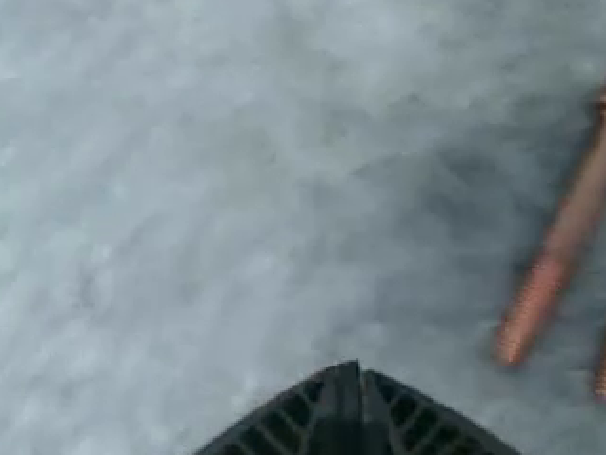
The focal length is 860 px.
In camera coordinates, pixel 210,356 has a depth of 9 inches.
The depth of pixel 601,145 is 8 inches.
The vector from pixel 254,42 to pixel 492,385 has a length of 4 inches.
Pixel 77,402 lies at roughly 9 inches from the camera.
